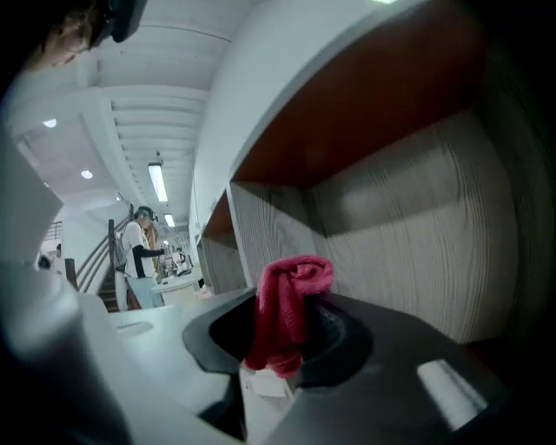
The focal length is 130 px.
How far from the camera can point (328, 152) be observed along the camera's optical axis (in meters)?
0.116

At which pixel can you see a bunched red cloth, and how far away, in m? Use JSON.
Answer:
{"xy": [291, 295], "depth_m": 0.082}

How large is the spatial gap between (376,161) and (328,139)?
0.265ft

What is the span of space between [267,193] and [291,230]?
53 millimetres

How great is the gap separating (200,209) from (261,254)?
1354mm

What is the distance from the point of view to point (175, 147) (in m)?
1.558

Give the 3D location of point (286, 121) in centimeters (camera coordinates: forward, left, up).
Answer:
(7.1, -0.6, 6.3)

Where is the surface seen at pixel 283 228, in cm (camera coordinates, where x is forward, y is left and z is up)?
(15.2, -0.7, -0.8)

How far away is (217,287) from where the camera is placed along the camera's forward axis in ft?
1.135

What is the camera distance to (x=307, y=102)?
0.191 feet

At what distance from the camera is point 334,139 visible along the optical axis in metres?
0.097

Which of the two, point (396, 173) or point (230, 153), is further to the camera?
point (230, 153)

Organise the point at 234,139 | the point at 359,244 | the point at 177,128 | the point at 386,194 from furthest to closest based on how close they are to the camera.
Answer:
the point at 177,128
the point at 234,139
the point at 359,244
the point at 386,194

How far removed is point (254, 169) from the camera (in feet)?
0.389

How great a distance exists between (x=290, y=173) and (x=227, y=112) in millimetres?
622

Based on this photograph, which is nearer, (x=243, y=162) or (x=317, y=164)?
(x=243, y=162)

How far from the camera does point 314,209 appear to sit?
0.202 meters

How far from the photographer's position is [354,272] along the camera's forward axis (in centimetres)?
16.3
